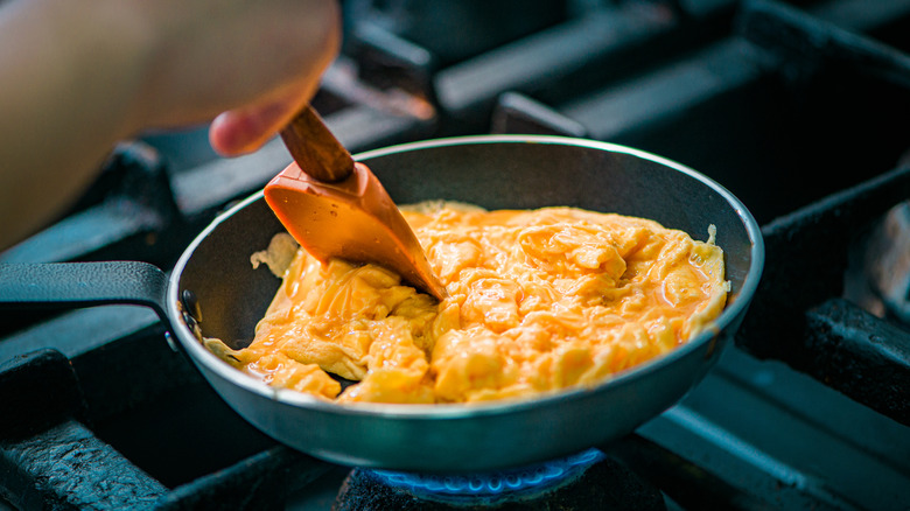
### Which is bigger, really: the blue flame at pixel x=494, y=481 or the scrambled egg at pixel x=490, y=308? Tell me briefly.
Looks like the scrambled egg.

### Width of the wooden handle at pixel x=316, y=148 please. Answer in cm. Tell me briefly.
About 1.5 centimetres across.

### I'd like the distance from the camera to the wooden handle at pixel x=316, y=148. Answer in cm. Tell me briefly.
Estimated at 32.1 centimetres.

